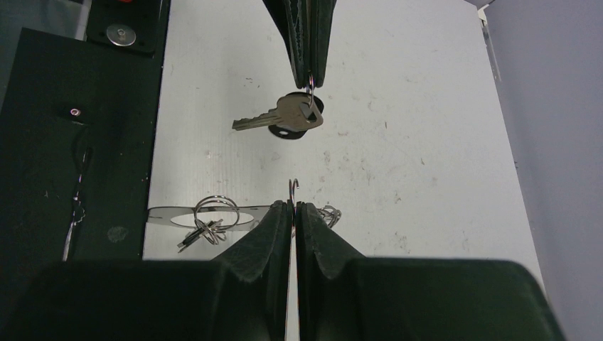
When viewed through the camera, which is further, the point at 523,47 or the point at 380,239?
the point at 523,47

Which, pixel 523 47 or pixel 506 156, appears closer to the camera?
pixel 506 156

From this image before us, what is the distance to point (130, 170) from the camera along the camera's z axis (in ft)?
1.067

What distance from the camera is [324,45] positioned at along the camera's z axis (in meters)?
0.138

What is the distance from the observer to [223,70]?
16.10 inches

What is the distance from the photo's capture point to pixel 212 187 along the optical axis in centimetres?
36.0

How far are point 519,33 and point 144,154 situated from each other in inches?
33.23

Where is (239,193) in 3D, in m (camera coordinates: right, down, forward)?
(-0.072, 0.028, 0.372)

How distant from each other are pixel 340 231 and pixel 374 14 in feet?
1.389

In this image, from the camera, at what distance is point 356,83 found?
0.513 metres

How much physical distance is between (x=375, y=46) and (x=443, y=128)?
20.0 centimetres

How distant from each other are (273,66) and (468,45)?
52.3 centimetres

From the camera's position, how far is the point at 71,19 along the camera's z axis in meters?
0.341

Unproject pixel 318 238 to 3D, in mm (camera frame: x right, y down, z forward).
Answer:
(6, 22, 98)

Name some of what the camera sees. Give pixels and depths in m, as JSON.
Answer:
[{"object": "silver-bladed key", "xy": [279, 118], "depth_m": 0.165}]

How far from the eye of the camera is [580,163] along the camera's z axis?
0.590m

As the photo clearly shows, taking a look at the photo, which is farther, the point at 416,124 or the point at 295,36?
the point at 416,124

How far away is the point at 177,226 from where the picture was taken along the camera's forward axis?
0.331 metres
